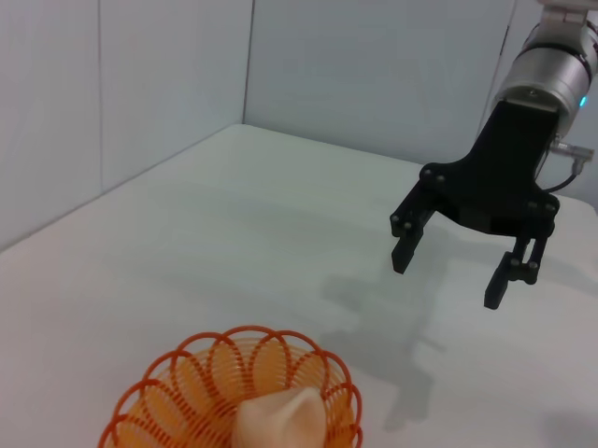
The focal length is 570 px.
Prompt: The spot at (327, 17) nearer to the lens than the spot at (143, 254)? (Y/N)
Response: N

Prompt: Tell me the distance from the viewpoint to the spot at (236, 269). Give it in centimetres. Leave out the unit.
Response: 56.6

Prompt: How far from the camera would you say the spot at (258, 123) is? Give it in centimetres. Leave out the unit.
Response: 101.3

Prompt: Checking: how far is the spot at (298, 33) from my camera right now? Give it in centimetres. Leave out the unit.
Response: 92.7

